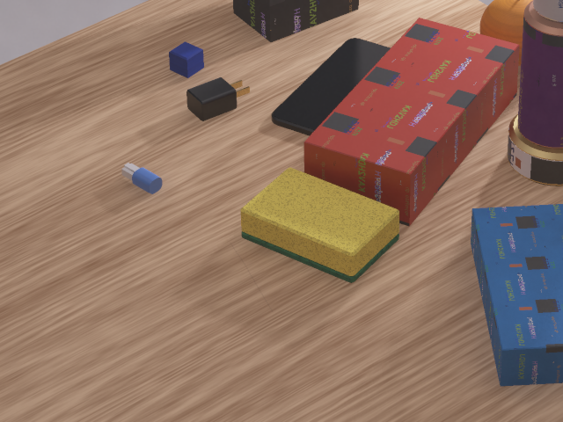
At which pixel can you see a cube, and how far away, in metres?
(186, 60), 2.005 metres

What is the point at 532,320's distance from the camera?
1.674 m

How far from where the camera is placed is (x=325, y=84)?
199.2cm

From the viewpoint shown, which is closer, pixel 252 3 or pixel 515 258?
pixel 515 258

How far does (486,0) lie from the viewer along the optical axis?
11.450ft

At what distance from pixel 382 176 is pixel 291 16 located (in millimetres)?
301

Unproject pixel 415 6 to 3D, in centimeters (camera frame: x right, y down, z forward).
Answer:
(13.1, -19.9, 211.1)

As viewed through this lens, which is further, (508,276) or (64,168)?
(64,168)

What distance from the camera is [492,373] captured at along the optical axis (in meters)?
1.684

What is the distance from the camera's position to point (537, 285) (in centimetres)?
170.8

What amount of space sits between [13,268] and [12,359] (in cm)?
11.4

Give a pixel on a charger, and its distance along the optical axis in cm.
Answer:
(214, 98), 195.5 cm

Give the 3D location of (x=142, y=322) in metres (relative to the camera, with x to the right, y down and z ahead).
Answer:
(-0.112, 0.089, 1.741)

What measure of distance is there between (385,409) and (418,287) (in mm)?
150

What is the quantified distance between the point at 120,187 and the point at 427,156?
271 mm

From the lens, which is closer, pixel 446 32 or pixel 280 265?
pixel 280 265

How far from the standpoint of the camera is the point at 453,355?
170.1cm

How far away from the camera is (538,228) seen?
1.766 metres

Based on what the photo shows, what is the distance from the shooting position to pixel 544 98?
1.825 meters
